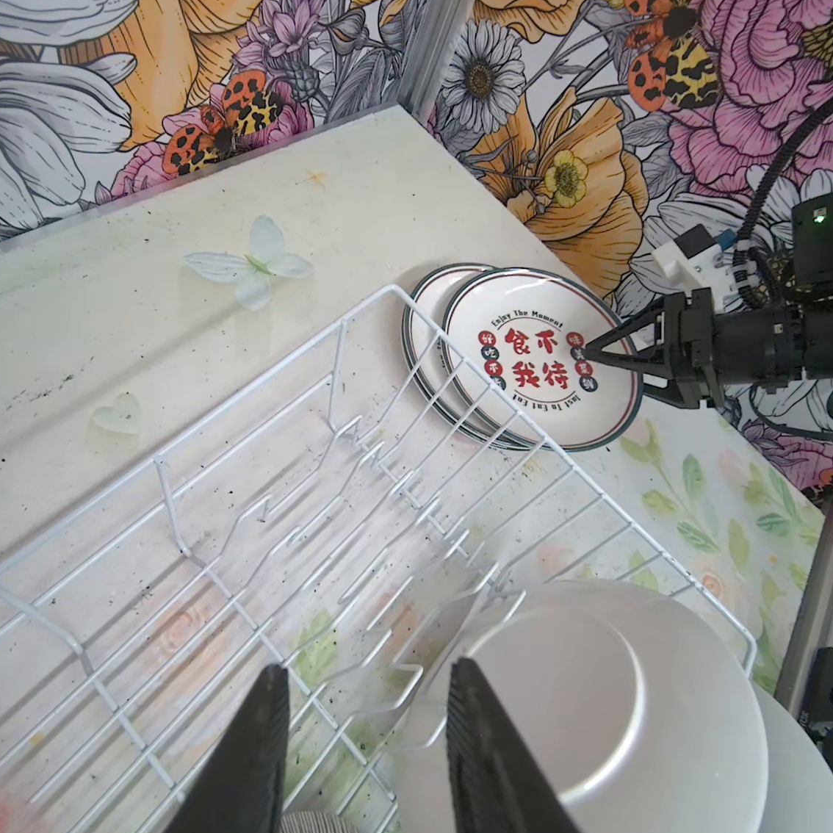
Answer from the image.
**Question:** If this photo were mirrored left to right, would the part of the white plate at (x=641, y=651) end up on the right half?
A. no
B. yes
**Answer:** A. no

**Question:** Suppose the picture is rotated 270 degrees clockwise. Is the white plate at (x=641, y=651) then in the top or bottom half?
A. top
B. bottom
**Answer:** A. top

